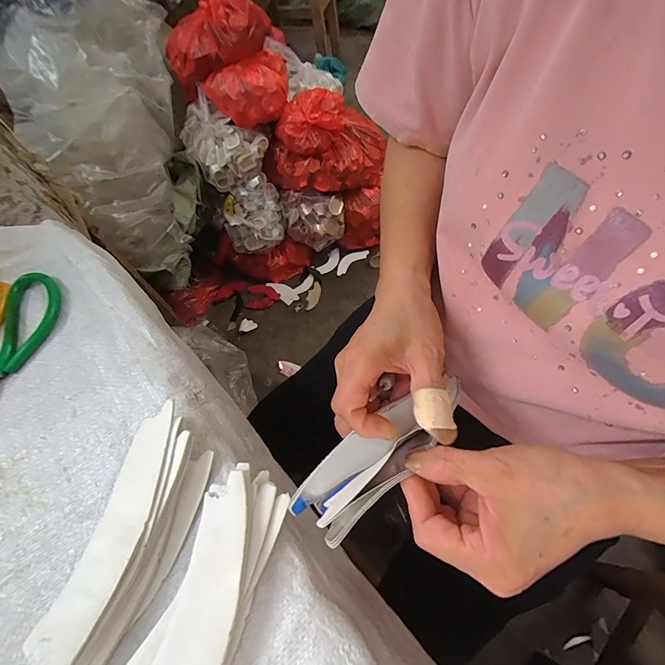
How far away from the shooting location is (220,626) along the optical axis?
0.671 feet

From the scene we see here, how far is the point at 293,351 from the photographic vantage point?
107.8cm

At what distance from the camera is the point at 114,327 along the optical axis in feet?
1.068

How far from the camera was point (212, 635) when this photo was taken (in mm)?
203

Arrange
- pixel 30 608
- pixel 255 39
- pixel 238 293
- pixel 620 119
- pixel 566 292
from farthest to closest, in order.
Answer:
pixel 238 293, pixel 255 39, pixel 30 608, pixel 566 292, pixel 620 119

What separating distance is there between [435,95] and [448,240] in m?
0.103

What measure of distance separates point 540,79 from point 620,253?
93 millimetres

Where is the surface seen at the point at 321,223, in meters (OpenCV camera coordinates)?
(-0.033, -0.334, 1.074)

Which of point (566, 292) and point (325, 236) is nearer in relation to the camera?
point (566, 292)

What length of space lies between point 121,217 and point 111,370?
0.679 m

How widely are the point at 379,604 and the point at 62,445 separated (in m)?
0.273

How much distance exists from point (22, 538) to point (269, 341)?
0.836m

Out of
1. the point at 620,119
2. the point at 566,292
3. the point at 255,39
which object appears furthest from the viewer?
the point at 255,39

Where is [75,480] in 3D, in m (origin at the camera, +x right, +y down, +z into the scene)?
(-0.193, 0.110, 0.272)

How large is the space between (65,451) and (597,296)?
0.377 metres

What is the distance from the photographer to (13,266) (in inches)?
14.06

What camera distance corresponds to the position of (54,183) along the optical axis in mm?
557

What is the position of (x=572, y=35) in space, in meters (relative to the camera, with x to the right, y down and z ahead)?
(0.107, -0.133, 0.154)

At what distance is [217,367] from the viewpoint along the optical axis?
0.930 m

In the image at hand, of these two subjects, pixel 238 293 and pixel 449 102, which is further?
pixel 238 293

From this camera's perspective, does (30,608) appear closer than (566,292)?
No

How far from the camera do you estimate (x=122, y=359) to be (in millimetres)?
311

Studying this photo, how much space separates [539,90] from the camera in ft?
0.556
